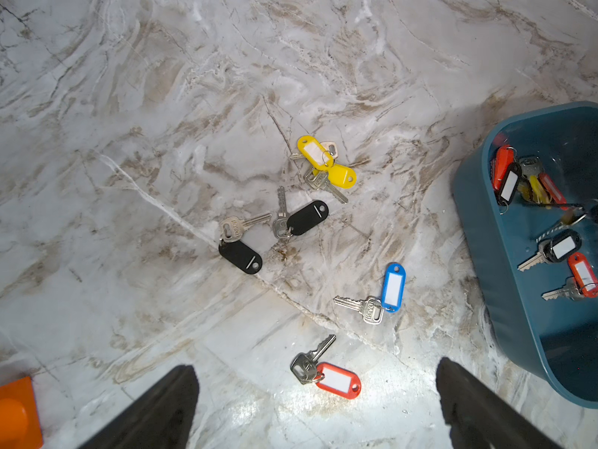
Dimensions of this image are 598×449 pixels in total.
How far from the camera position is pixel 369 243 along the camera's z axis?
0.27 meters

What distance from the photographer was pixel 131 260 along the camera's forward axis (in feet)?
0.86

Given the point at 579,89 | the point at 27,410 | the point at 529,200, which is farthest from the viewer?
the point at 579,89

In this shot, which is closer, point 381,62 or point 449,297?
point 449,297

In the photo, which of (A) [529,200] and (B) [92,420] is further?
(A) [529,200]

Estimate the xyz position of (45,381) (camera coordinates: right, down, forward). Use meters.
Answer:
(-0.231, 0.135, 0.245)

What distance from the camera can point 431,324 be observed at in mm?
253

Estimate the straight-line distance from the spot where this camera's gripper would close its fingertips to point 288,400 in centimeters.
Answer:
18.3

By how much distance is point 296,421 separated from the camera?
0.781ft

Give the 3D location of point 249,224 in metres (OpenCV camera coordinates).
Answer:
(-0.051, 0.001, 0.268)

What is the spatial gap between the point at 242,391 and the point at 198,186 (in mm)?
196

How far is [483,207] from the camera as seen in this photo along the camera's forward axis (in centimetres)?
21.9

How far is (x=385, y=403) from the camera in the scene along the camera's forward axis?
24.1 centimetres

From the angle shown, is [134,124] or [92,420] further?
[134,124]

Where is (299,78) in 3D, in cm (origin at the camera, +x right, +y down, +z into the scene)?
(0.1, -15.7, 29.7)

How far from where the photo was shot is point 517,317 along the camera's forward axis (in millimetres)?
204

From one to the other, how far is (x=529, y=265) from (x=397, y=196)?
0.534 feet

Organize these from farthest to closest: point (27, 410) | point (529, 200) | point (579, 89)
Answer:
point (579, 89)
point (529, 200)
point (27, 410)

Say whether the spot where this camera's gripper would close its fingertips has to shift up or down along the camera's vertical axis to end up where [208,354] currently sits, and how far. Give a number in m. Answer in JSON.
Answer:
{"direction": "down", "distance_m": 0.064}

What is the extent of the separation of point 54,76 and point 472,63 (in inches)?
18.62

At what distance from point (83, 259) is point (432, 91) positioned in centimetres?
41.4

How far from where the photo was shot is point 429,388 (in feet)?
0.80

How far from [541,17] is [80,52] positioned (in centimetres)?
55.5

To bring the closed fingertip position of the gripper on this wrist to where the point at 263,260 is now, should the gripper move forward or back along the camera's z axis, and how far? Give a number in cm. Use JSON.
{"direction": "forward", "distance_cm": 17.0}

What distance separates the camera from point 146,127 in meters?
0.28

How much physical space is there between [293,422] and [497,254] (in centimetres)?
23.9

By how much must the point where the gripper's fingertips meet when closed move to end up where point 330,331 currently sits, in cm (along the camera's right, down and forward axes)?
(2.5, 4.9, 15.8)
